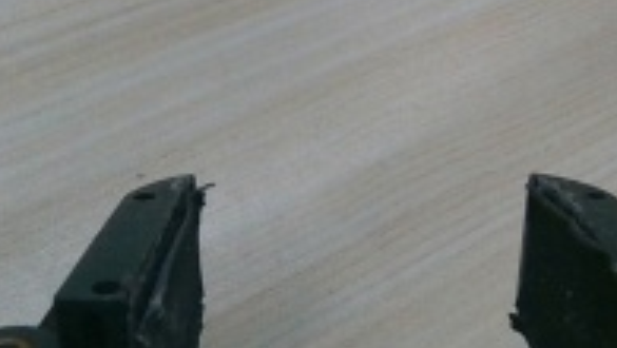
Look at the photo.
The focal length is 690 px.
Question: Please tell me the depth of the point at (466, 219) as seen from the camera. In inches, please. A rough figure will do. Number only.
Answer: 6

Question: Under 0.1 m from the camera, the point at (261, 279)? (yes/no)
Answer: No

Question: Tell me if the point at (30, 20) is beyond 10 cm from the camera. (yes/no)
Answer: Yes

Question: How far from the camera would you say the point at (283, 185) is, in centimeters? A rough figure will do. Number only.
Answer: 15

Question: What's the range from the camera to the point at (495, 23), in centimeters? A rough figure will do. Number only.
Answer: 18

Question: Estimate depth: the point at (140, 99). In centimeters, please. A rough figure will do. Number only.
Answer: 15

